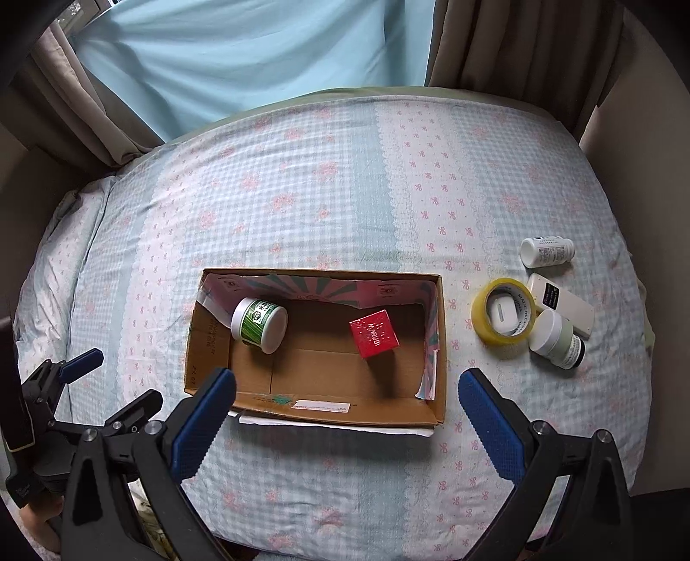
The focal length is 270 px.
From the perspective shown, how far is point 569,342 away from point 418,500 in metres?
0.31

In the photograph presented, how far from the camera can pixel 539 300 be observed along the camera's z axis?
0.34 m

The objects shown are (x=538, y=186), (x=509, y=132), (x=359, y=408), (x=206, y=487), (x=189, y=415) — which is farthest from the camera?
(x=509, y=132)

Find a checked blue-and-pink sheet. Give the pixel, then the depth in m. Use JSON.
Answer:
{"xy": [345, 194], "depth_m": 0.452}

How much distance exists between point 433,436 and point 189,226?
60.0 cm

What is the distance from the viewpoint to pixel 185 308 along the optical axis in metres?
0.43

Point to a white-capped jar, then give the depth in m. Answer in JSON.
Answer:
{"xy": [556, 338], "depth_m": 0.278}

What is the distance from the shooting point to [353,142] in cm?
49.4

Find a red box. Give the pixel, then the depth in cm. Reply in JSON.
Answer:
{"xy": [374, 333], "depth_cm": 27.1}

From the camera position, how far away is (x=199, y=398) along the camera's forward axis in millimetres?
85

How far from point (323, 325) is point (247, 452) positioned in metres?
0.24

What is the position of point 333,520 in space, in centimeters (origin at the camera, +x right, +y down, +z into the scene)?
(-1.8, 33.8, 28.9)

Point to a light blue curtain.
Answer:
(241, 56)

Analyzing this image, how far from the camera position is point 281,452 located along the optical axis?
1.096 feet

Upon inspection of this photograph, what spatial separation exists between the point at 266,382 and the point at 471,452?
1.055 ft

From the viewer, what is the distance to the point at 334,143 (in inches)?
19.62

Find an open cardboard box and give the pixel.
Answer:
(207, 367)

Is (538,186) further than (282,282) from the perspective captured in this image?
Yes

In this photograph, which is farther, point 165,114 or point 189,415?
point 165,114

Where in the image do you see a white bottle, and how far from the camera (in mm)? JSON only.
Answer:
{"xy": [547, 252], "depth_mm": 327}

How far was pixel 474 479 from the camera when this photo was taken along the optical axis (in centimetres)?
28.2

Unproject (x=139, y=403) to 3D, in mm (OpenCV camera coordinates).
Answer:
(-139, 73, 126)

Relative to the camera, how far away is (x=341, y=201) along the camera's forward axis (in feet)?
1.47
